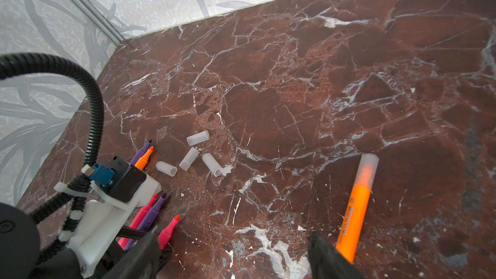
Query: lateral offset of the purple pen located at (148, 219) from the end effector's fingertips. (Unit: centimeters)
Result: left: 12.0 cm
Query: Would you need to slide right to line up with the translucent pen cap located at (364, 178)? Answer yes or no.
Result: yes
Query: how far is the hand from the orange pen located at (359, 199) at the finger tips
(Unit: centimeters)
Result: 16.0 cm
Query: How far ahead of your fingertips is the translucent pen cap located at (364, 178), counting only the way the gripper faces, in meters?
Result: 0.088 m
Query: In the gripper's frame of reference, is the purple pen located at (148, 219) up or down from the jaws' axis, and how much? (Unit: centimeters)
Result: down: 14.4 cm
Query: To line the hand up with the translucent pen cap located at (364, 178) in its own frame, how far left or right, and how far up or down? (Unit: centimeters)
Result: right: 14.1 cm and down: 3.7 cm
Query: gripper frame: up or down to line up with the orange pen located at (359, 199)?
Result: down
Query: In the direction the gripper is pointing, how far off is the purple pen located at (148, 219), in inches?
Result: 5.2 in
